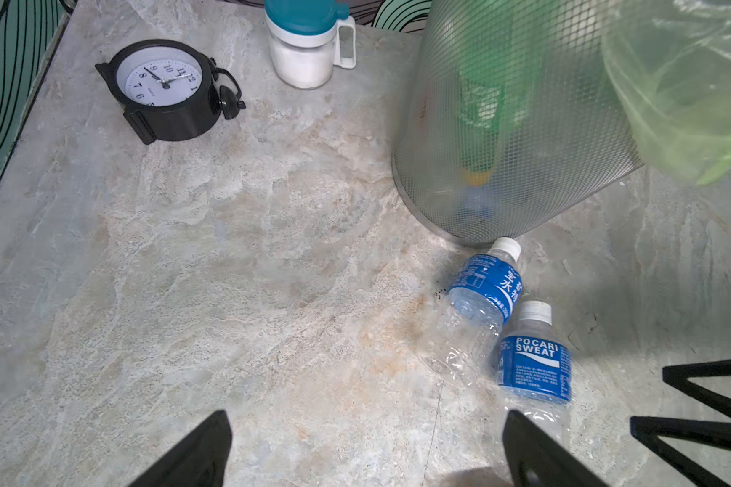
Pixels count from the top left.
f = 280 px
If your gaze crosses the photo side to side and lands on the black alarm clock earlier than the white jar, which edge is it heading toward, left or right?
right

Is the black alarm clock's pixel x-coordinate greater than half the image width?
no

